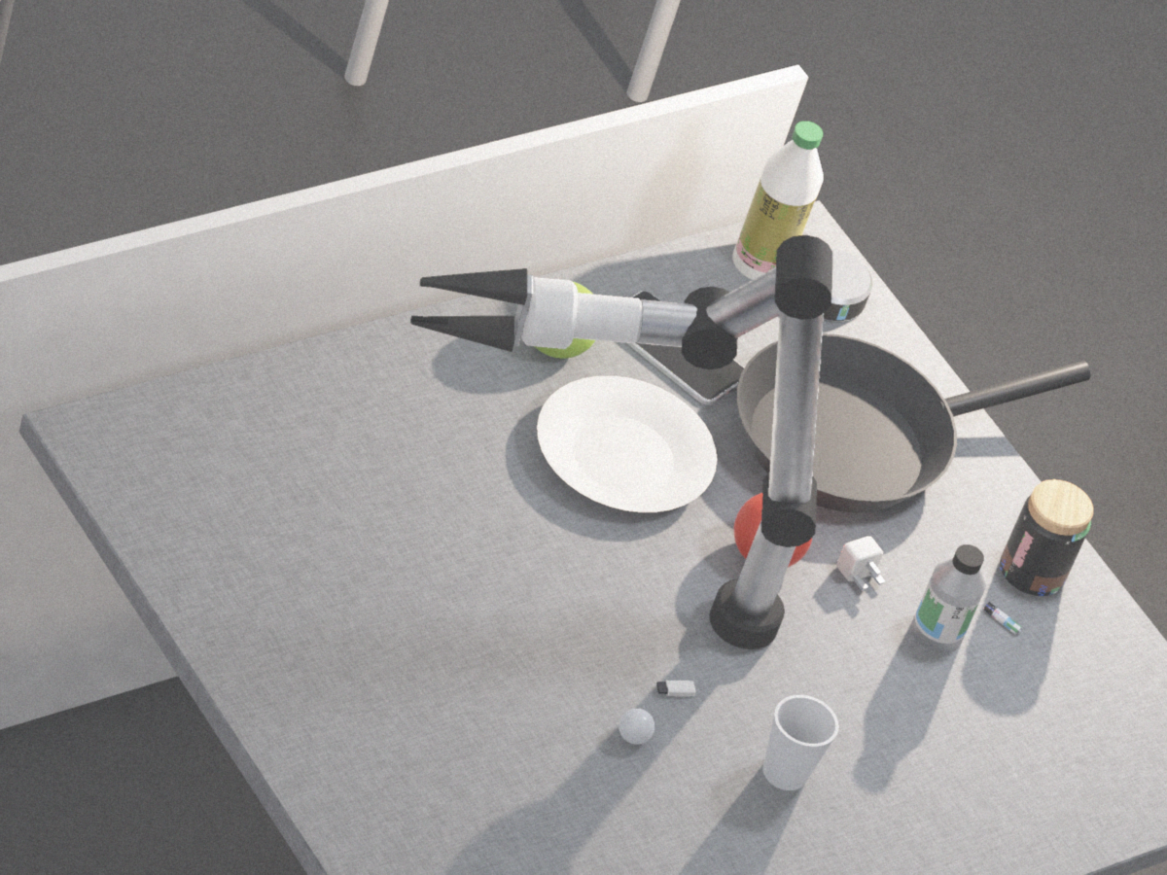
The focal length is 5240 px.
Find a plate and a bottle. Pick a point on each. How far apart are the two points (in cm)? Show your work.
Plate: at (626, 443), depth ≈ 545.9 cm
Bottle: at (950, 601), depth ≈ 531.1 cm
Gap across the image ≈ 36.4 cm
Depth gap = 545.9 - 531.1 = 14.8 cm
Straight-line distance = √(gap across the image² + depth gap²) = √(36.4² + 14.8²) = 39.3 cm
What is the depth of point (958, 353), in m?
6.665
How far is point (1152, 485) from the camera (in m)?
6.583
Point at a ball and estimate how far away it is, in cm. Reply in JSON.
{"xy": [636, 726], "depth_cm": 515.6}
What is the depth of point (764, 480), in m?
5.211
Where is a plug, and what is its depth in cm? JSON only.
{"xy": [676, 687], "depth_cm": 523.3}
